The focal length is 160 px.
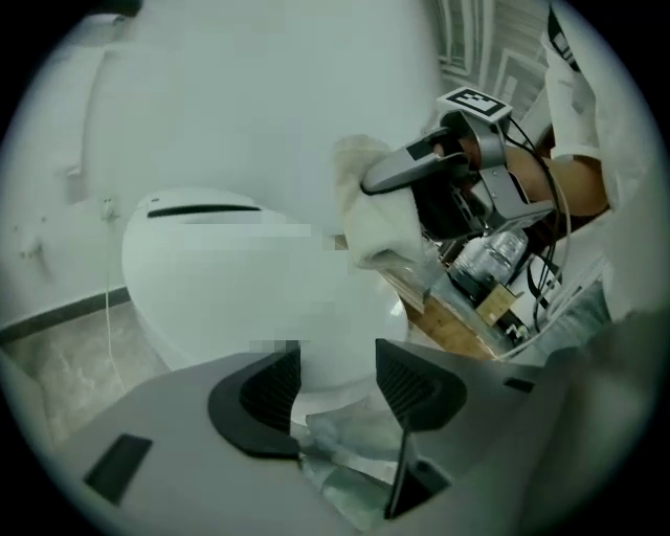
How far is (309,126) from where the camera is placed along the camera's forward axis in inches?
23.67

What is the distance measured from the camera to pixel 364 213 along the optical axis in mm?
146

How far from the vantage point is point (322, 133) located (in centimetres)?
67.9

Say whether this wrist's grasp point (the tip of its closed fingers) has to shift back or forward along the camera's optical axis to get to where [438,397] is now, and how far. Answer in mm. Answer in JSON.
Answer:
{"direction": "back", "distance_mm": 70}

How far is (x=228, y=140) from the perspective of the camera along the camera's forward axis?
0.415 m

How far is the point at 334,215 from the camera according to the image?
122.9 centimetres

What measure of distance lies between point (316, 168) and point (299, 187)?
0.153 meters

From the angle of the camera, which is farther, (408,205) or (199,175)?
(199,175)

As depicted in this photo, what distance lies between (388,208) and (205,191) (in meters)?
0.563

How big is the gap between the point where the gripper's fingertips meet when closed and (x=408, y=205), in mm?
131

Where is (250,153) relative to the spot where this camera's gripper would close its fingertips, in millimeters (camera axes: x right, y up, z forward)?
(-350, 514, 399)

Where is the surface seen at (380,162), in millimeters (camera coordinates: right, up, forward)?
(43, 102, 134)

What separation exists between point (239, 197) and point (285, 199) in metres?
0.369

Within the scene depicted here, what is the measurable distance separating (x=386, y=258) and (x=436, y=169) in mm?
96

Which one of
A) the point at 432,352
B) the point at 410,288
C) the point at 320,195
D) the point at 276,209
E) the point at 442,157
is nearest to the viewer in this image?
the point at 432,352

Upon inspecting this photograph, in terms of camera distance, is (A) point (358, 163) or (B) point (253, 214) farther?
(B) point (253, 214)

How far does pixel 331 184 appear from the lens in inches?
38.81

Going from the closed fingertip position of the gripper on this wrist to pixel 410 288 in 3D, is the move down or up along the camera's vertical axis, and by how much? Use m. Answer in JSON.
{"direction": "down", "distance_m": 0.110}

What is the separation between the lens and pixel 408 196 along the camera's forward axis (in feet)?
0.450

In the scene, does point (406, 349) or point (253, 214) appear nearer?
point (406, 349)

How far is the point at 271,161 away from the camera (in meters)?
0.600

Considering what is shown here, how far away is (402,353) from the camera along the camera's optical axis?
6.8 centimetres

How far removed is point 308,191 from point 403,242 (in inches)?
35.03

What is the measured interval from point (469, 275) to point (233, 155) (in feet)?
8.080

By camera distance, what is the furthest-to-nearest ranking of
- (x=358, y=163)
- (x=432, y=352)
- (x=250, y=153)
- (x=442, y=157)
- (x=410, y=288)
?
(x=410, y=288), (x=250, y=153), (x=358, y=163), (x=442, y=157), (x=432, y=352)

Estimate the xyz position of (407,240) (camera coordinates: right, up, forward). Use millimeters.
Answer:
(66, 25, 136)

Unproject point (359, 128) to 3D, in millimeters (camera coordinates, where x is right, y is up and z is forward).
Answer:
(153, 898, 815)
